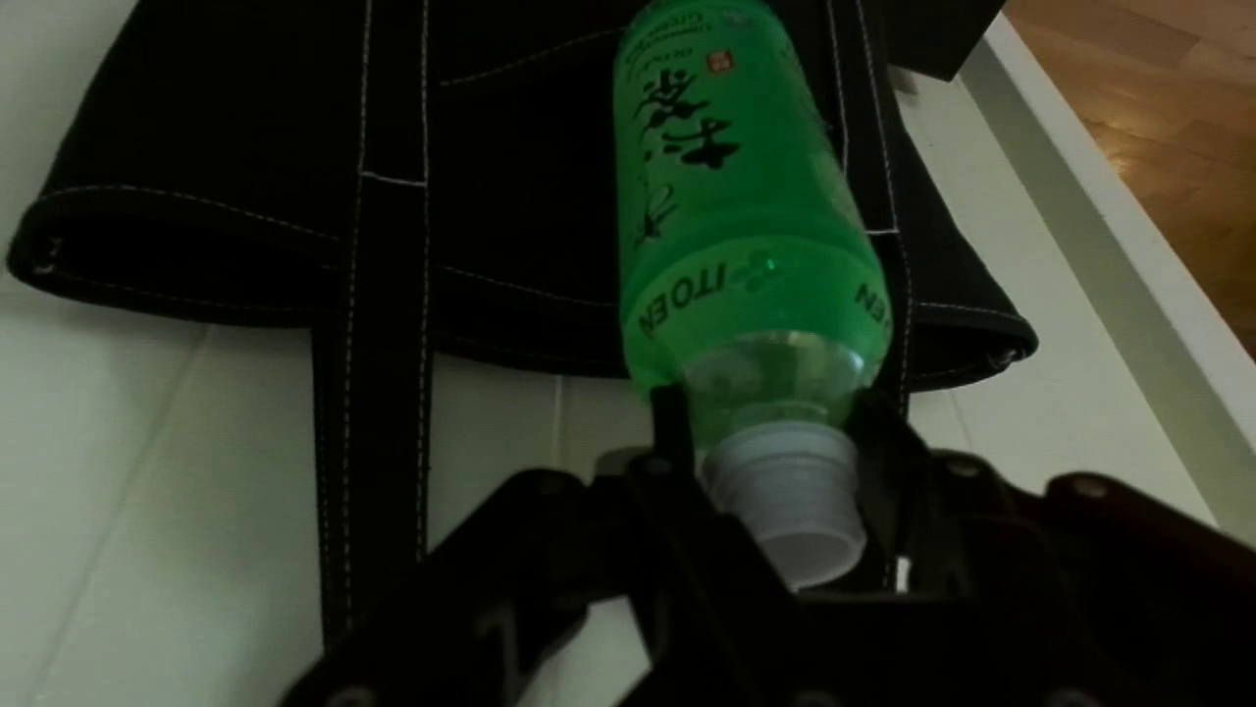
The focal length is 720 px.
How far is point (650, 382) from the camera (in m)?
0.178
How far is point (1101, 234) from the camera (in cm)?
58.8
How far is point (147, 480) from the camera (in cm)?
28.5
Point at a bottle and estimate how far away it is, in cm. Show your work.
Location: (752, 281)
Edges: (621, 297), (885, 289)
Span in the image = sqrt((885 - 621)^2 + (297 - 289)^2) = 264 px
Physical span ≈ 6.2 cm
Distance = focal length * physical span / span in the image = 720 * 6.2 / 264 = 16.9 cm
